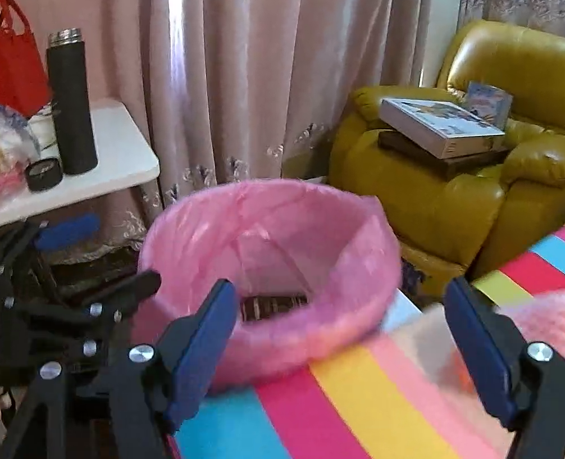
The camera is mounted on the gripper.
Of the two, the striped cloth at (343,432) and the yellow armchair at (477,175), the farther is the yellow armchair.
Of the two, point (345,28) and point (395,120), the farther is point (345,28).
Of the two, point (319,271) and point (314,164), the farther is point (314,164).
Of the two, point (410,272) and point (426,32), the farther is point (426,32).
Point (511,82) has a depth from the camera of 1124 mm.
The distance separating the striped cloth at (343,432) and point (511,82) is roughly 1500 mm.
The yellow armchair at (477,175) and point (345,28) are 766 mm apart.
